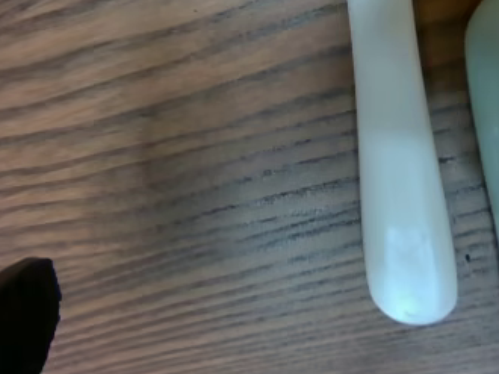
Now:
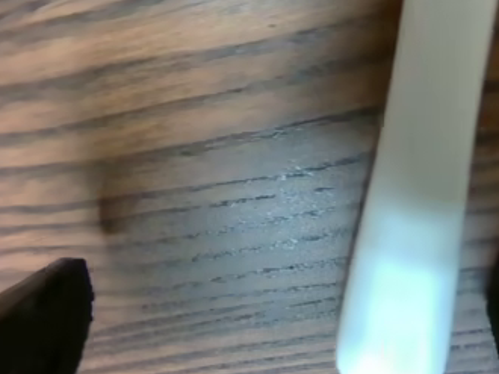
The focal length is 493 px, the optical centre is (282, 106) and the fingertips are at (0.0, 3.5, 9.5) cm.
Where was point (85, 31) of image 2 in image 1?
[62, 23]
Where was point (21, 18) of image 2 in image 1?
[15, 17]
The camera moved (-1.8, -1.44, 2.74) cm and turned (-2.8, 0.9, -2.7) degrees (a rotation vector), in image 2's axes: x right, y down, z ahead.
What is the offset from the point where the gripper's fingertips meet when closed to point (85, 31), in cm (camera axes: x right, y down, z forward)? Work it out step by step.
In image 1: (62, 23)
Lens distortion: small
Without the rotation = (62, 23) rotated by (2.8, -0.9, 2.7) degrees = (55, -13)
Disparity in y = -13 − 31 = -44 px
Pixels from centre = -13 − 106 = -119 px
Depth = (focal length × move down − pixels from centre × move ahead) ÷ disparity = (493 × (-1.44) − (-119) × 2.74) ÷ (-44) = (-709.92 − (-326.06)) ÷ (-44) = -383.86 ÷ (-44) = 8.7 cm
Right of the camera = (x − centre x) × depth ÷ focal length = (85 − 282) × 8.7 ÷ 493 = -3.5 cm
Down from the camera = (y − centre y) × depth ÷ focal length = (31 − 106) × 8.7 ÷ 493 = -1.3 cm
From the fingertips = (right, down, depth) − fingertips = (-3.5, -1.3, 8.7) − (0.0, 3.5, 9.5) = (-3.5, -4.8, -0.8) cm
Between the fingers? no
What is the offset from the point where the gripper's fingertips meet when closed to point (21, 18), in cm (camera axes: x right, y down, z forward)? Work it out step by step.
In image 1: (15, 17)
Lens distortion: small
Without the rotation = (15, 17) rotated by (2.8, -0.9, 2.7) degrees = (7, -22)
Disparity in y = -22 − 18 = -40 px
Pixels from centre = -22 − 106 = -128 px
Depth = (focal length × move down − pixels from centre × move ahead) ÷ disparity = (493 × (-1.44) − (-128) × 2.74) ÷ (-40) = (-709.92 − (-350.72)) ÷ (-40) = -359.2 ÷ (-40) = 9.0 cm
Right of the camera = (x − centre x) × depth ÷ focal length = (21 − 282) × 9.0 ÷ 493 = -4.8 cm
Down from the camera = (y − centre y) × depth ÷ focal length = (18 − 106) × 9.0 ÷ 493 = -1.6 cm
From the fingertips = (right, down, depth) − fingertips = (-4.8, -1.6, 9.0) − (0.0, 3.5, 9.5) = (-4.8, -5.1, -0.5) cm
Between the fingers? no
